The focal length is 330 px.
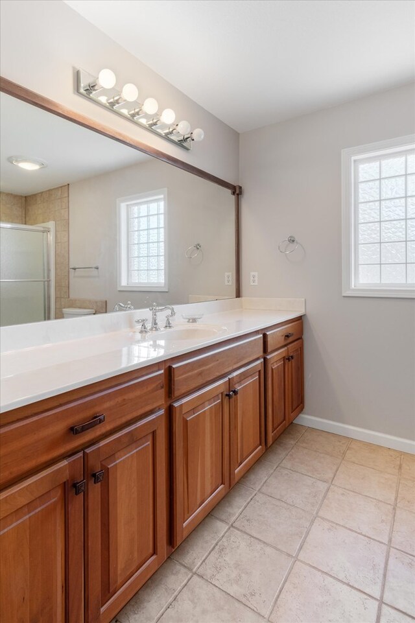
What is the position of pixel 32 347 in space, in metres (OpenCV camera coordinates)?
(-0.70, 0.15, 1.32)

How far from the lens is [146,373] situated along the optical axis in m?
1.11

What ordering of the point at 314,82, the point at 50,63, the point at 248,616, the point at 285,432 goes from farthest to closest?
the point at 285,432, the point at 314,82, the point at 50,63, the point at 248,616

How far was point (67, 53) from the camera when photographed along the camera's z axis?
143cm

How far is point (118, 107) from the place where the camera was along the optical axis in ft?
5.38

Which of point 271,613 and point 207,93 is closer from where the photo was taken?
point 271,613

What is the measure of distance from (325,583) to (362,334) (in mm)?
1514

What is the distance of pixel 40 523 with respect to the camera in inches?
31.7

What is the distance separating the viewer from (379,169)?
7.41ft

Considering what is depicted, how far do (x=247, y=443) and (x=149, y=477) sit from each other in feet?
2.46

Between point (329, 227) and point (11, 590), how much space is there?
2.44m

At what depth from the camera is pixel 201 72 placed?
1.93 meters

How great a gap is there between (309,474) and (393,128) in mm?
2239

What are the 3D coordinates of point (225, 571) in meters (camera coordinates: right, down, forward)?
(0.07, 1.02, 1.29)

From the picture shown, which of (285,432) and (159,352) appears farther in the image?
(285,432)

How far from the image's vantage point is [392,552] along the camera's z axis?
4.53ft

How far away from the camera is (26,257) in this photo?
4.39 feet

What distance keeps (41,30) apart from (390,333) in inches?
96.8

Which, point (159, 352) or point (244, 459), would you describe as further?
point (244, 459)

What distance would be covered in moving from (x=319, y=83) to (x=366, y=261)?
119cm

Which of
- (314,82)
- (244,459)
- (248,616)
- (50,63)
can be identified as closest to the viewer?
(248,616)

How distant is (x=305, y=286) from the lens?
250 centimetres

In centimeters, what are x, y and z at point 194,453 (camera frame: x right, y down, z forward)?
(-5, 57, 132)
